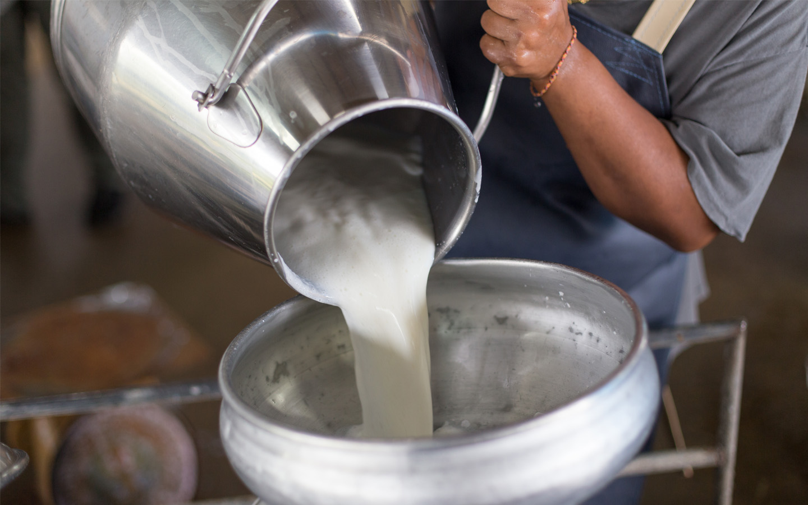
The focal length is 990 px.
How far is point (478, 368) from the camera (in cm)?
70.2
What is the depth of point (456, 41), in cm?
84.0
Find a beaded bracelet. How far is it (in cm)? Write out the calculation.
Location: (554, 70)
Opposite edges: (536, 106), (577, 29)
Apparent size = sqrt((577 - 536)^2 + (106 - 29)^2) = 87 px
Real size: about 6.2 cm
Depth = focal length * real size / apparent size = 990 * 6.2 / 87 = 70.6 cm
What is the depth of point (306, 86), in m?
0.55
